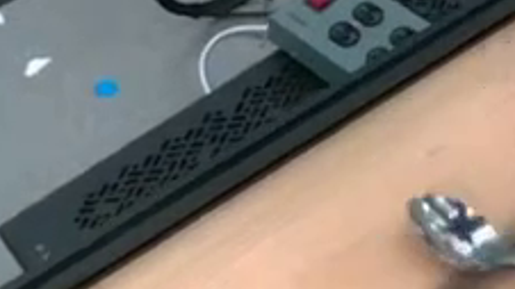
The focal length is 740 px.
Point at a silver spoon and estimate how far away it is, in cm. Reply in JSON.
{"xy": [459, 233], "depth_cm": 40.1}
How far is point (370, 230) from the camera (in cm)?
41.7
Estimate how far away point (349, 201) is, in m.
0.42
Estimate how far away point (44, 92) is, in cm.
156.2
